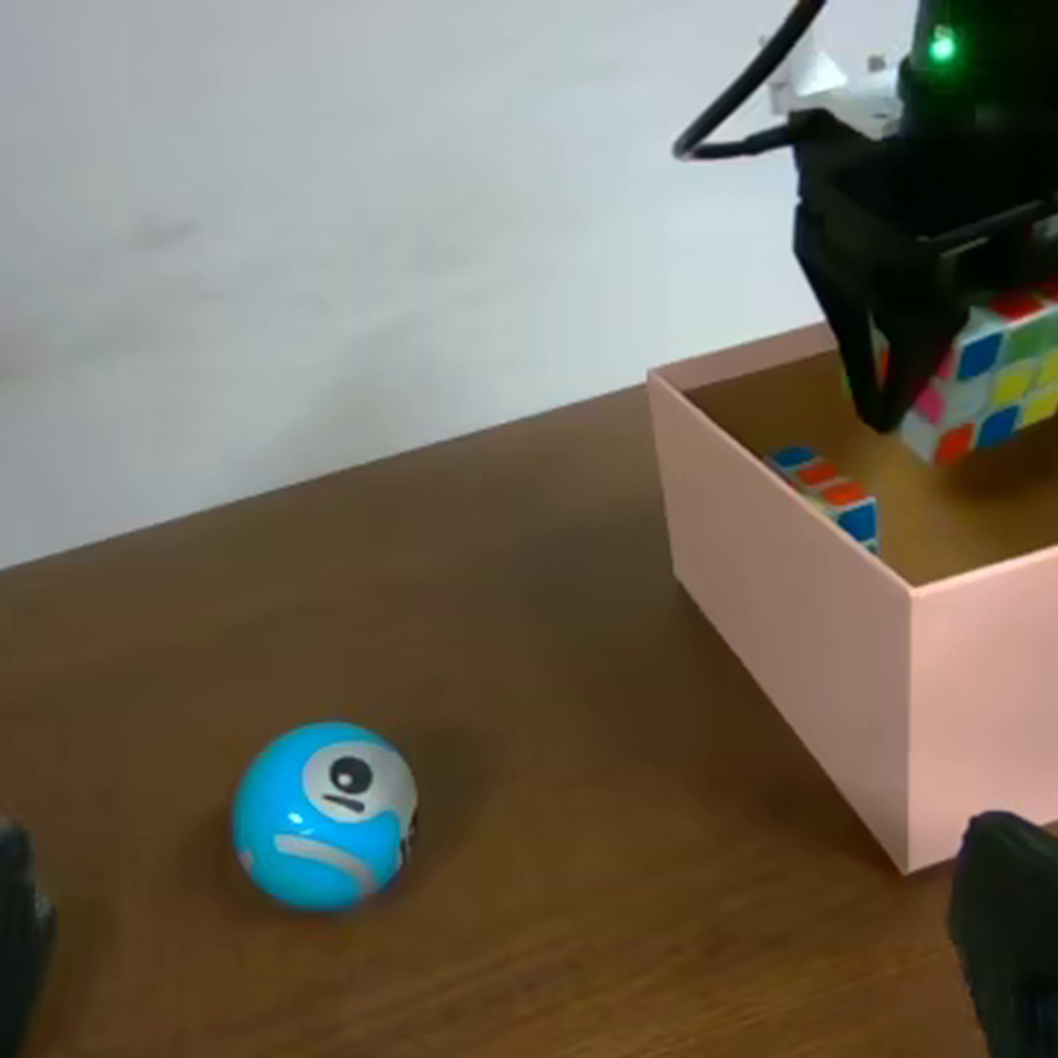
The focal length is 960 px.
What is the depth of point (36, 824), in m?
0.39
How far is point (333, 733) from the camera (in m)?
0.30
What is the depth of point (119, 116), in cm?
50.7
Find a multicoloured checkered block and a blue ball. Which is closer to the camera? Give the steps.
Multicoloured checkered block: at (991, 395), depth ≈ 33.8 cm
Blue ball: at (324, 792), depth ≈ 28.8 cm
Compare the depths: 28.8 < 33.8
Closer: blue ball
